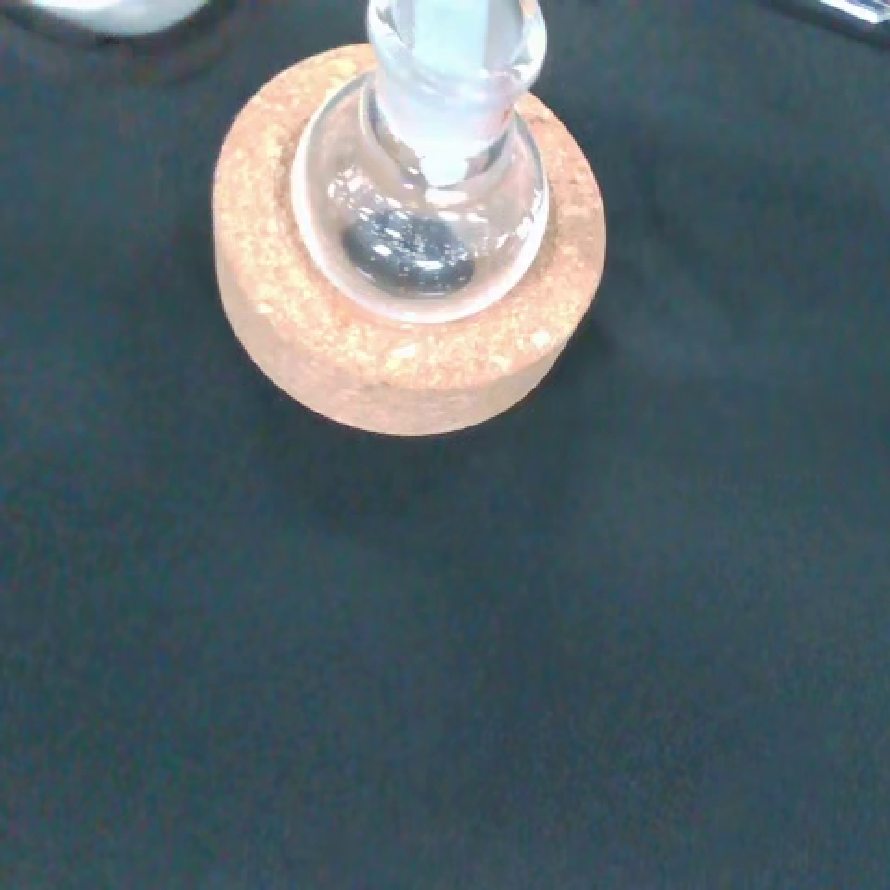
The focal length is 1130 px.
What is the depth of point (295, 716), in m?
0.216
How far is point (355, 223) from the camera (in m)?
0.214
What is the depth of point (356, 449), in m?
0.237
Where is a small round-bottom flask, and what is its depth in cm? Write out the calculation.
Pixel: (418, 167)
Edge pixels: (295, 161), (540, 161)
Size in pixels = 540 - 295 = 245 px
True size: about 4.7 cm
Depth = focal length * true size / size in pixels = 1130 * 4.7 / 245 = 21.7 cm
